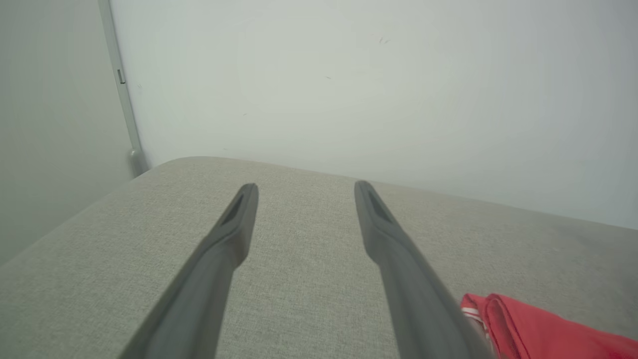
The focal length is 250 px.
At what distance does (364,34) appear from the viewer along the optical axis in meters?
0.527

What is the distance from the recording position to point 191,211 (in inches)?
13.12

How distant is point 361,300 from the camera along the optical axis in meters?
0.238

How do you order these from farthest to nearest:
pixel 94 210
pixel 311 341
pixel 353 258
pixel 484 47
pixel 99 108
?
pixel 99 108, pixel 484 47, pixel 94 210, pixel 353 258, pixel 311 341

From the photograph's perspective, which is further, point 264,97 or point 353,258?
point 264,97

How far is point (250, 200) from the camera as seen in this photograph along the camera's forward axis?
0.092 m

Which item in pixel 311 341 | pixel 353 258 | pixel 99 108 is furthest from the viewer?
pixel 99 108

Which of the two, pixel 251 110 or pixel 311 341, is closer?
pixel 311 341

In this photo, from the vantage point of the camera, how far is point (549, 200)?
2.053 feet

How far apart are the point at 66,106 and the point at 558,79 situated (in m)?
1.094

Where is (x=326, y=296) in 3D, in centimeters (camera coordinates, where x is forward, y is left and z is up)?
(23.8, -0.9, -12.3)

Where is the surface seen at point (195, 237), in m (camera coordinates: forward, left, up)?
(0.290, 0.145, -0.080)

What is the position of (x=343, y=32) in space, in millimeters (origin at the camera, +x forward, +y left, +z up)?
(533, -56, 302)

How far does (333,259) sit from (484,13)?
56.3 centimetres

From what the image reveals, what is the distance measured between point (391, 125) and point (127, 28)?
708 mm

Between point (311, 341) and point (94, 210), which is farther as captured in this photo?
point (94, 210)

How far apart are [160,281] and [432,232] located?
333 millimetres

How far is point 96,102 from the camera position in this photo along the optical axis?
596mm

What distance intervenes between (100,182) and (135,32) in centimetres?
40.8

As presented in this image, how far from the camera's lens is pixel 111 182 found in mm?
688

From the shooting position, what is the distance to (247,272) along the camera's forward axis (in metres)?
0.252

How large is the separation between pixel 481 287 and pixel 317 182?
0.284 meters

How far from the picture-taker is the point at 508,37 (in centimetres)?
48.8
